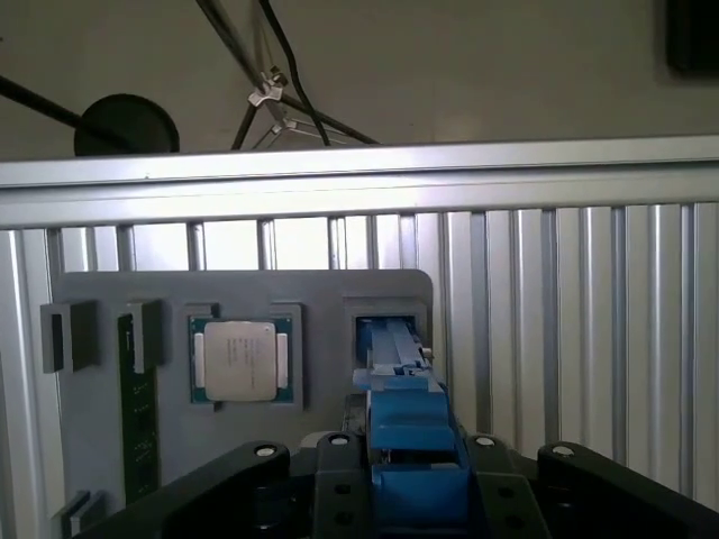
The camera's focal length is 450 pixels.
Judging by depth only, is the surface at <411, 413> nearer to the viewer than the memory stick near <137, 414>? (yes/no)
yes
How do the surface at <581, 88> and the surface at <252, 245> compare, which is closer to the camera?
the surface at <252, 245>
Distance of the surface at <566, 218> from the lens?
251 millimetres
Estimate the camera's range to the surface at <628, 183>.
252 millimetres
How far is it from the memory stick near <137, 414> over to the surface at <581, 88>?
1169 millimetres
